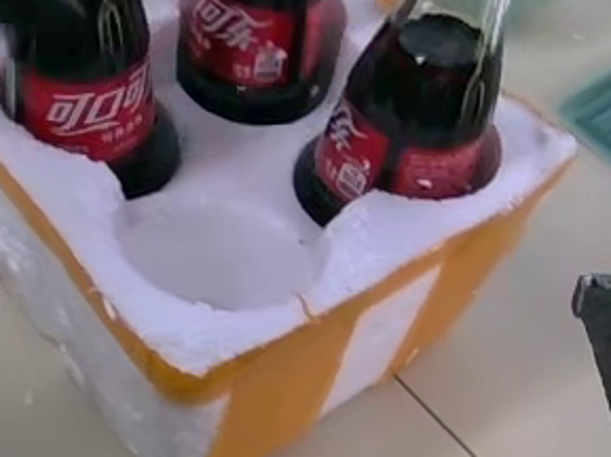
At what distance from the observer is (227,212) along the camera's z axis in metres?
0.297

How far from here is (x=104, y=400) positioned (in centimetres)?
27.6

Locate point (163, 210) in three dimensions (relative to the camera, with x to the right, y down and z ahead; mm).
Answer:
(-50, -6, 290)

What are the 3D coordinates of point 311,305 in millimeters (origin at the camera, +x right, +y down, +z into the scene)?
(1, 22, 240)

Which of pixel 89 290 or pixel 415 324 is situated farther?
pixel 415 324

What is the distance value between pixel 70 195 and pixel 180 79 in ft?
0.304

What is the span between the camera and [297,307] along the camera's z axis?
238 mm

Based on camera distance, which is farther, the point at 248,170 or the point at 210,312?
the point at 248,170

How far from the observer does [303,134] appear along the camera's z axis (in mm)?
326

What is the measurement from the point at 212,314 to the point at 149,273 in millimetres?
36

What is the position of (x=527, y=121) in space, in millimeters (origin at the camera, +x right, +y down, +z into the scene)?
(75, -37, 306)

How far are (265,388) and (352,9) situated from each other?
0.518ft

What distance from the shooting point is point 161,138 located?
0.974 feet

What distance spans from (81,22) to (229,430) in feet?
0.435

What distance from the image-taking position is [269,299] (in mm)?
263

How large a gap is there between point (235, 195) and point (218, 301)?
57 mm

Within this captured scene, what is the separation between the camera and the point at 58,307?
278 mm

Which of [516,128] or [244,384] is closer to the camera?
[244,384]

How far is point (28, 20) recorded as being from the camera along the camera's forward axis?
0.239 meters

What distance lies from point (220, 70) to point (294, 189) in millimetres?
53

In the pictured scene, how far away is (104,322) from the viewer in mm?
234
